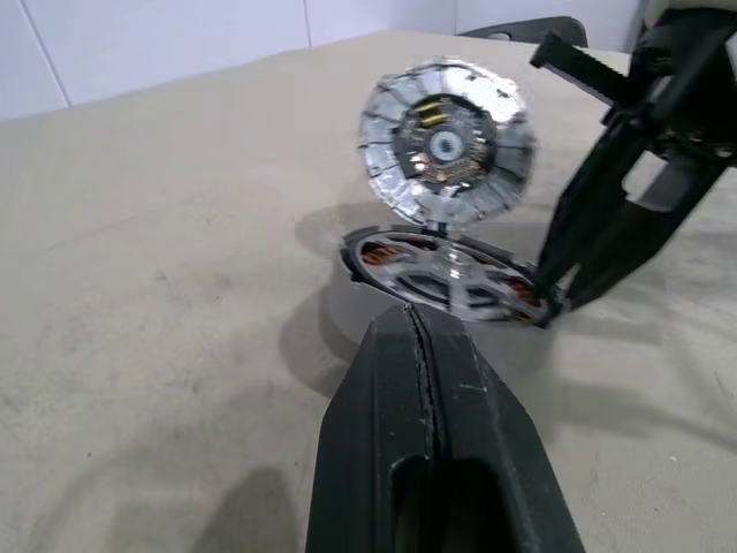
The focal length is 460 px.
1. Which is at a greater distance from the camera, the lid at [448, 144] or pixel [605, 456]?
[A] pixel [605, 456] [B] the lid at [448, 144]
B
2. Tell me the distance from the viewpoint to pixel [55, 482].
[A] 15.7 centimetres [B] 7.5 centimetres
A
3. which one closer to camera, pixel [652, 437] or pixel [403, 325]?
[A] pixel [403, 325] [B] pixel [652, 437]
A
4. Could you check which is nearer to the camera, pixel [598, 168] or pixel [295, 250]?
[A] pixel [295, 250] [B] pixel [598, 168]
B
